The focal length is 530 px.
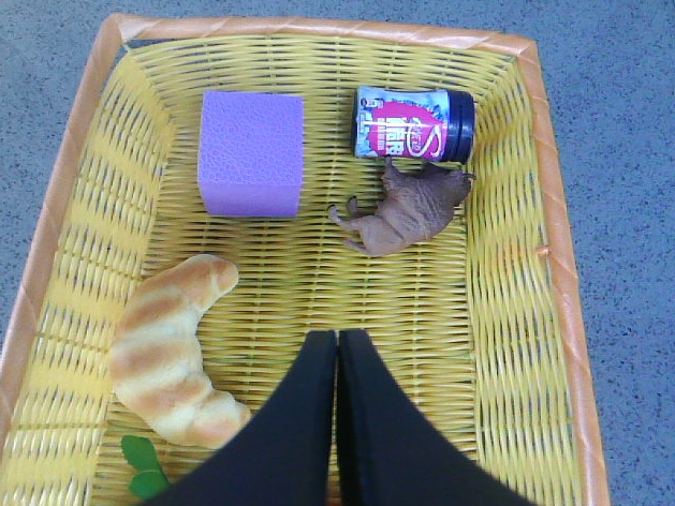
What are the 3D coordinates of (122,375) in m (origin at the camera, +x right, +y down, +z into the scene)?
(-0.115, 0.066, 0.287)

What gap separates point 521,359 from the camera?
0.304 meters

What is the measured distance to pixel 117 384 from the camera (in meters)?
0.288

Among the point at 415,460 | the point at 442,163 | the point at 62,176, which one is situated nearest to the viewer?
the point at 415,460

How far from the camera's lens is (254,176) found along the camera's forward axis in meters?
0.305

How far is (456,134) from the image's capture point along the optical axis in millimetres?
347

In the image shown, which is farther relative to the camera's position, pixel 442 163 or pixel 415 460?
pixel 442 163

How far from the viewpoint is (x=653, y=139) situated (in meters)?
0.405

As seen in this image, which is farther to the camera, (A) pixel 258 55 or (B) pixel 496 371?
(A) pixel 258 55

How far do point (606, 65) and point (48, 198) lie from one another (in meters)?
0.416

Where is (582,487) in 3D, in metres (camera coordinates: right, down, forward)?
(0.117, 0.112, 0.258)

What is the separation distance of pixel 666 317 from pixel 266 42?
12.72 inches

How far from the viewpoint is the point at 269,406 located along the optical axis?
8.1cm

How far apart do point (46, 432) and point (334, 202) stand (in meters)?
0.214

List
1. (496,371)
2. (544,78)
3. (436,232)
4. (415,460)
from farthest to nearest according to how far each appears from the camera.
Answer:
1. (544,78)
2. (436,232)
3. (496,371)
4. (415,460)

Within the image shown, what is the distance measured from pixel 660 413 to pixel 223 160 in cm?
31.1

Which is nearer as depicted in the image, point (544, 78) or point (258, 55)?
point (258, 55)

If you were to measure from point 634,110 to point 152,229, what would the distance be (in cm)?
37.1

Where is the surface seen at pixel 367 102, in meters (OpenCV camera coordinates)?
(0.020, -0.098, 0.343)

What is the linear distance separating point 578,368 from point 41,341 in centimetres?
27.5

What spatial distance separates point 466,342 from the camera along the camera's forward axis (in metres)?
0.338

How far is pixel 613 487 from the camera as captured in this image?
320 millimetres

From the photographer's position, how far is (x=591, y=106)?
1.353 feet
